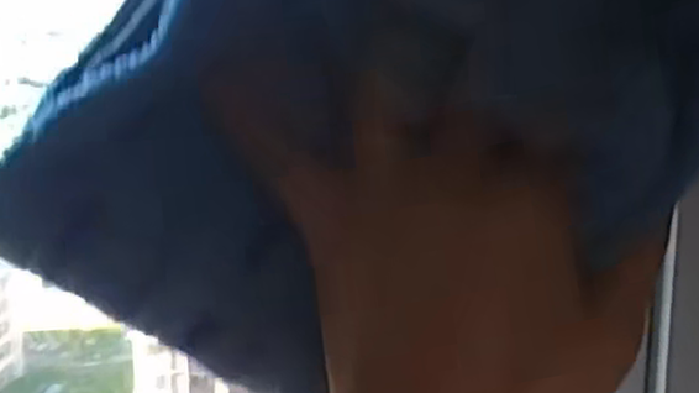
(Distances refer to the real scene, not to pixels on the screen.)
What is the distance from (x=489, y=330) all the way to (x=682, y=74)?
8.3cm

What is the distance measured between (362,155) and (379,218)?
0.064 ft

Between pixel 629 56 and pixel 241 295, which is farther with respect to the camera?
pixel 241 295

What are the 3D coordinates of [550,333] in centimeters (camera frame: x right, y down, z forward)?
(5.2, 3.6, 23.5)

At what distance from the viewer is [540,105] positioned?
0.226 m

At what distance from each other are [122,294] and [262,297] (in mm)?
42

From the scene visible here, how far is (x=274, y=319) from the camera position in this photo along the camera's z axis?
0.276m

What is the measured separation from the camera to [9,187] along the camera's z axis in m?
0.248

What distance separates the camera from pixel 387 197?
0.831ft

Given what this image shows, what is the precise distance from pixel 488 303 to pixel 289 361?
0.235 ft

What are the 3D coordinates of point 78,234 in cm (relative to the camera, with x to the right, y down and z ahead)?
(-7.9, 1.1, 26.3)

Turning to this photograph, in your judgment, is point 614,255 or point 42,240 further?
point 42,240

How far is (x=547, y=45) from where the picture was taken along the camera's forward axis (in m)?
0.220

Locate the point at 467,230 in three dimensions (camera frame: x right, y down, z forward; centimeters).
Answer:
(3.2, 0.9, 24.3)

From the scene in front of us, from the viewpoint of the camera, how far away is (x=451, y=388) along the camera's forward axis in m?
0.235

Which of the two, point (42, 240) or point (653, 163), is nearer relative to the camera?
point (653, 163)

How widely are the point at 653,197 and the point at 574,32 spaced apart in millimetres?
49

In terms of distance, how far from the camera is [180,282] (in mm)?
272

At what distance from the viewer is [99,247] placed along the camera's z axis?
26.6 cm

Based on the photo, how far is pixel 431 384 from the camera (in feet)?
0.776

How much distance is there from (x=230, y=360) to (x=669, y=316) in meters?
0.138
